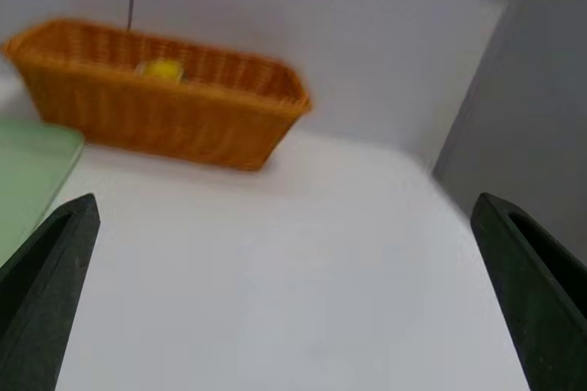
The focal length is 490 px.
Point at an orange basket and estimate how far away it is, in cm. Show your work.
Location: (157, 98)
Edge pixels: (13, 66), (295, 122)
Span in the image = √((295 - 13)² + (122 - 66)²) = 288 px
Actual span ≈ 25.2 cm
Distance = focal length × actual span / span in the image = 490 × 25.2 / 288 = 42.9 cm
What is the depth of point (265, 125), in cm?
45.9
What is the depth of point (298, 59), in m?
0.61
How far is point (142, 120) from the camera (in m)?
0.46
